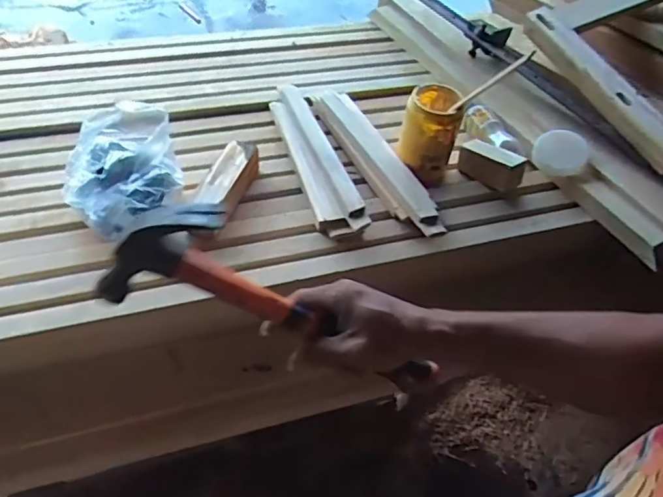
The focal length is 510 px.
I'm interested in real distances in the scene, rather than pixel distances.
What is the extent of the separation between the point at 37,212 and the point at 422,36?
81.3cm

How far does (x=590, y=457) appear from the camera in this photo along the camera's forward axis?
1496 mm

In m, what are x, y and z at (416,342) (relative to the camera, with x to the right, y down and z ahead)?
(0.076, 0.084, 0.460)

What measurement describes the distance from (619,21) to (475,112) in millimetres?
362

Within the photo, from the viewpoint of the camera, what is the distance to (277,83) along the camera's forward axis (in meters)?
1.020

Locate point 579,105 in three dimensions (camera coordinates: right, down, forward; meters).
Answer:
(0.454, -0.261, 0.941)

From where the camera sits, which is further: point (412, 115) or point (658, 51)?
point (658, 51)

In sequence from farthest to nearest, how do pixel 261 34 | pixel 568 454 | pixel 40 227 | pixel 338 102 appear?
pixel 568 454 → pixel 261 34 → pixel 338 102 → pixel 40 227

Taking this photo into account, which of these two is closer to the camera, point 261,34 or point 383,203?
point 383,203

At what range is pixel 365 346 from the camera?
448 mm

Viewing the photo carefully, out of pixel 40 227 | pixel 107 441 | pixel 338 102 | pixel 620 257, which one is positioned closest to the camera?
pixel 107 441

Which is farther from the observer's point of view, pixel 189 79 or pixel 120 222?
pixel 189 79

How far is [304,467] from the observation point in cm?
138.7

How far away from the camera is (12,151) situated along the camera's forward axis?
2.885 feet

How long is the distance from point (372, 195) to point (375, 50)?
42.6cm

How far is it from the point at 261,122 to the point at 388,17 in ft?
1.426

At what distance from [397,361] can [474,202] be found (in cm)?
47.6

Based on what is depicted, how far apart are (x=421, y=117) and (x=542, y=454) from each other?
118.5 cm

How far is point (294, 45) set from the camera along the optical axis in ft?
3.629

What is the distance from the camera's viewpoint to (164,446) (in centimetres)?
71.9

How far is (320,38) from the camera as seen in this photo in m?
1.138

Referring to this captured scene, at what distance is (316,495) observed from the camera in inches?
53.73

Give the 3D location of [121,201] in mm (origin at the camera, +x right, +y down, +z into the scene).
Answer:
(-308, -69, 752)
